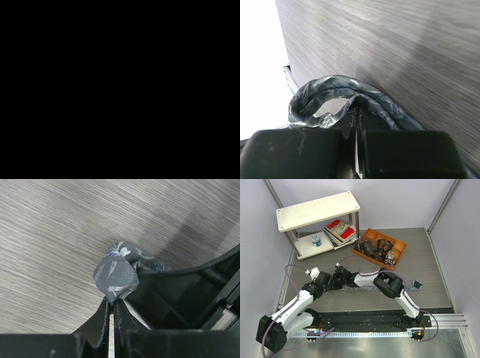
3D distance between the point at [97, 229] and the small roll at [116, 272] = 6.9 cm
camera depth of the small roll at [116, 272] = 13.3 cm
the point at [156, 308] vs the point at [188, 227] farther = The point at [188, 227]
